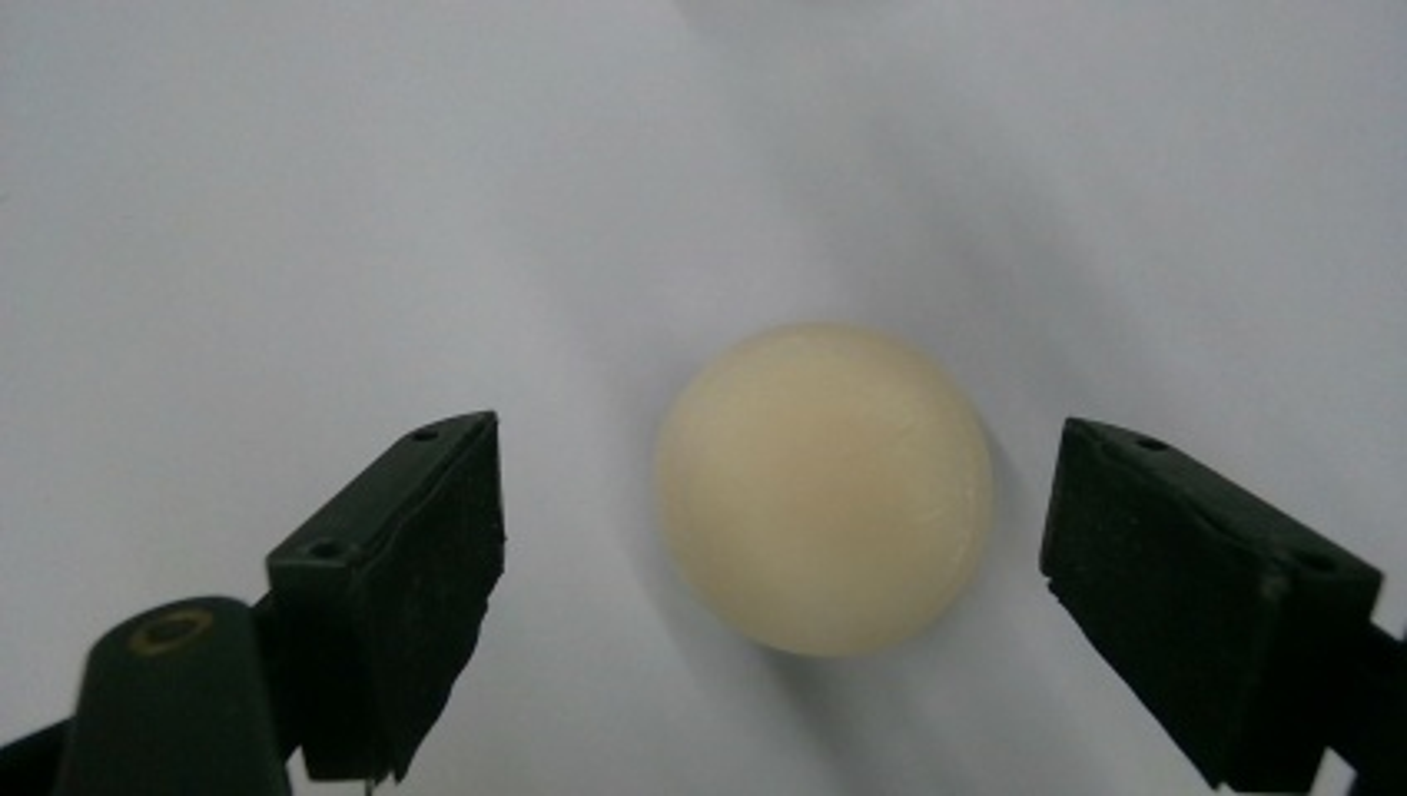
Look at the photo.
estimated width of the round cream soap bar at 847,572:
7.0 centimeters
